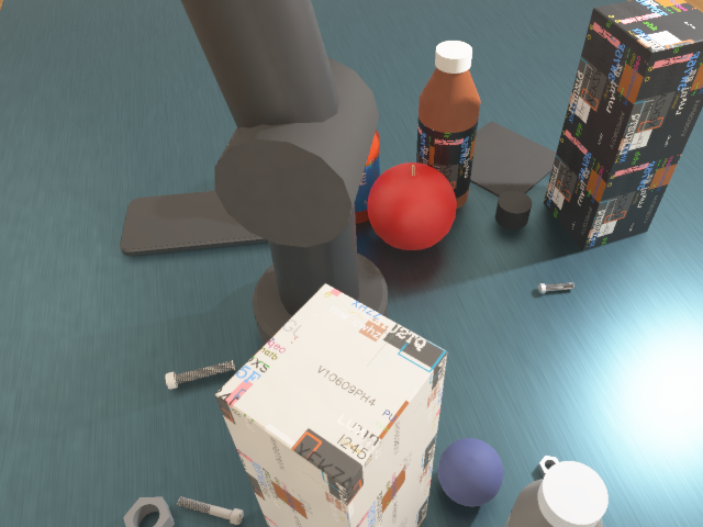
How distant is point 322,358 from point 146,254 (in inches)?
14.31

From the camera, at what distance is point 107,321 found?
52.5 cm

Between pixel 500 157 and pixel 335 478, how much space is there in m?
0.493

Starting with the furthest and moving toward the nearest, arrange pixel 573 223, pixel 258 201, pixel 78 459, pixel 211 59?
pixel 573 223 > pixel 78 459 > pixel 258 201 > pixel 211 59

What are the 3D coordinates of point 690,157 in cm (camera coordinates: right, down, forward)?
(36.4, -11.4, 63.9)

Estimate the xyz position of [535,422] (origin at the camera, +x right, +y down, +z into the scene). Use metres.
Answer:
(0.135, 0.117, 0.444)

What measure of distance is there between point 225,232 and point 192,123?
0.655 ft

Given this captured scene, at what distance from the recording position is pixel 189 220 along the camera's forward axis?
1.945 feet

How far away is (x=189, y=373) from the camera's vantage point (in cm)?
47.5

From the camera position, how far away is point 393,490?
290 millimetres

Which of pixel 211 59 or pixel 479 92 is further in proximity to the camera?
pixel 479 92

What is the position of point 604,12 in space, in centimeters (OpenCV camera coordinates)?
(18.8, -18.7, 44.6)

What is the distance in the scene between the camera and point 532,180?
62.0 cm

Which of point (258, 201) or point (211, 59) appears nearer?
point (211, 59)

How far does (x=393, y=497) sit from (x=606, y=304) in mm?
303

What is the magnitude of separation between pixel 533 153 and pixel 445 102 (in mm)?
180

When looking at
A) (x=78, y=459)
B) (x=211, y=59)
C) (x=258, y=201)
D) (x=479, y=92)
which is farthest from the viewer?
(x=479, y=92)

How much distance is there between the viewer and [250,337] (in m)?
0.507

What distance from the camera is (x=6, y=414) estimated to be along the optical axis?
47.0cm

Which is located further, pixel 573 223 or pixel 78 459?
pixel 573 223

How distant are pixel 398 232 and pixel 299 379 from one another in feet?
0.939

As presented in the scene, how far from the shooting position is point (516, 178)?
0.623 meters

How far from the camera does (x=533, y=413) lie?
449 millimetres
